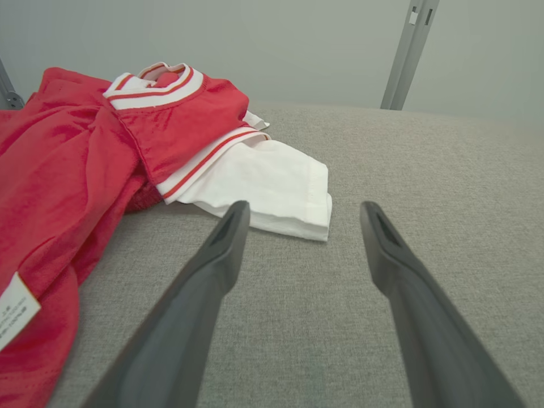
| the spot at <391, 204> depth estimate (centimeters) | 24 |
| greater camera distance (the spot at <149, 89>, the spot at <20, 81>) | spot at <20, 81> |
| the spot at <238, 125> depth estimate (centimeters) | 26 |
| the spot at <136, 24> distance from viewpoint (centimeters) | 63 |
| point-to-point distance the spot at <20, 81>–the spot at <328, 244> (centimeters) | 92 |
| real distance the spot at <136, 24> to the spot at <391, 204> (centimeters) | 71 |
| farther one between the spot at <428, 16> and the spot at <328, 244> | spot at <428, 16> |
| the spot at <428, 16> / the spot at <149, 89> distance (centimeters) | 72 |
